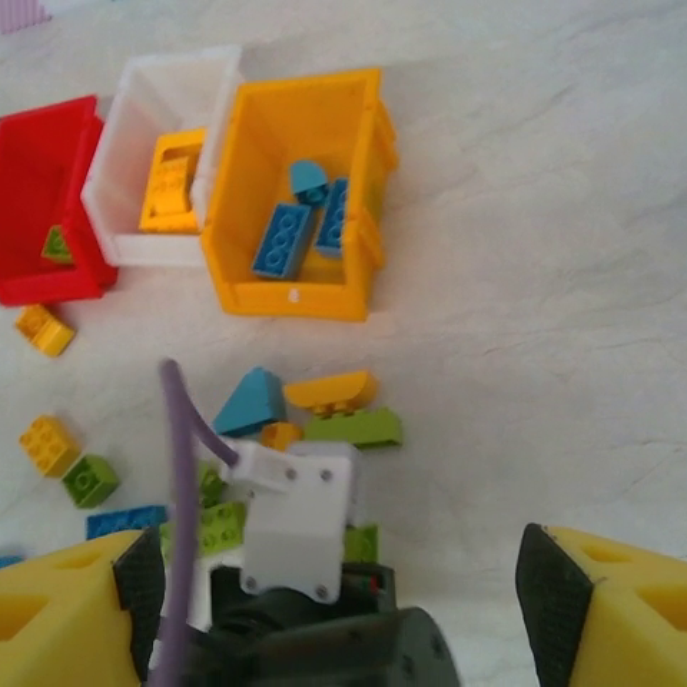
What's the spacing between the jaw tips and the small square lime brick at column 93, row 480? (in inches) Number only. 16.5
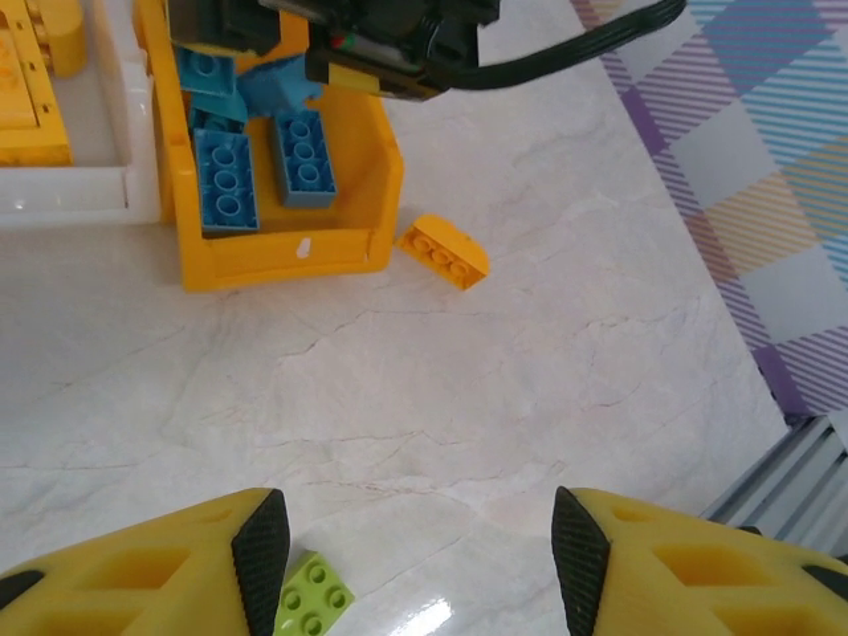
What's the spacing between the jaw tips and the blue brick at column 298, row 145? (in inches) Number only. 11.1
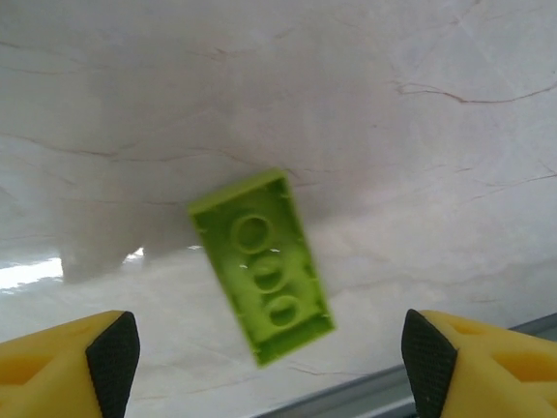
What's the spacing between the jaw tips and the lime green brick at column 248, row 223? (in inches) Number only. 1.4
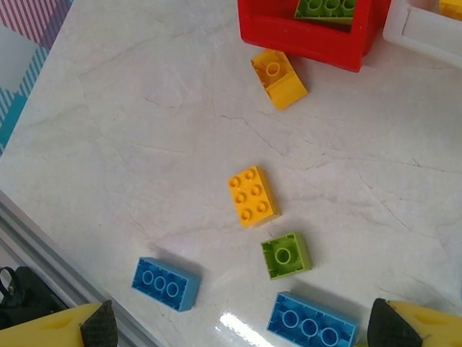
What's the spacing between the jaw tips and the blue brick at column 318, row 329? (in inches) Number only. 8.5
